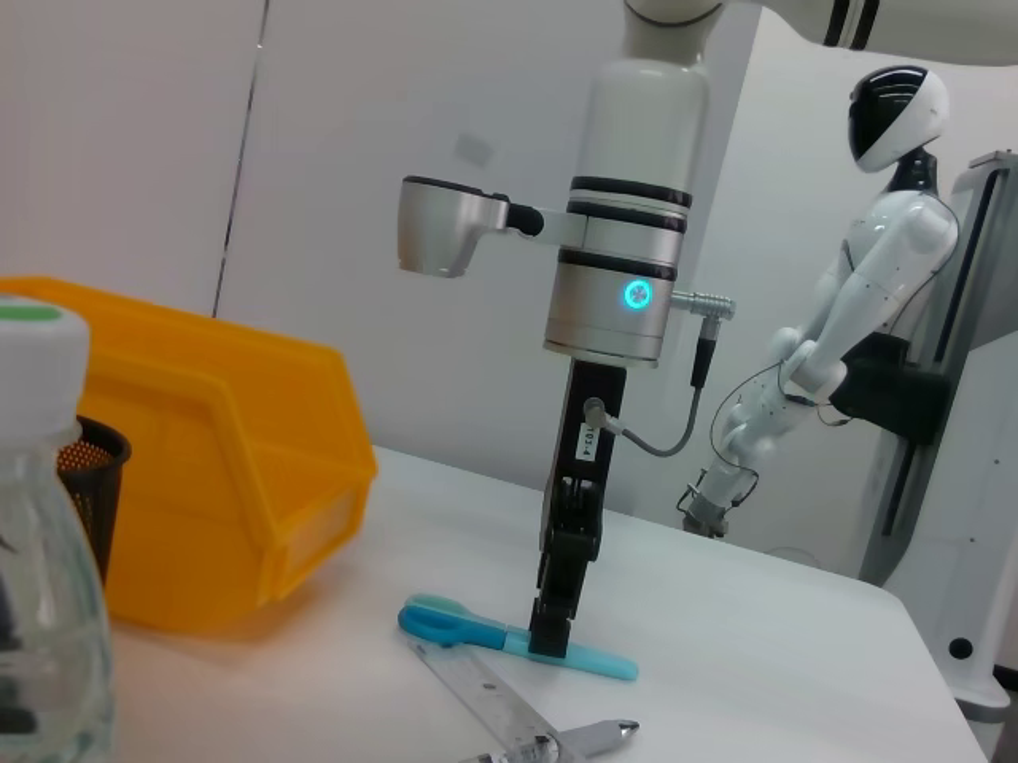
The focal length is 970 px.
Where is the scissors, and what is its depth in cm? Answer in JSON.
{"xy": [452, 623], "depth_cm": 48.9}
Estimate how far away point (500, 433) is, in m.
0.820
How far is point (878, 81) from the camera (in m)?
1.918
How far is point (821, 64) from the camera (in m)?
2.232
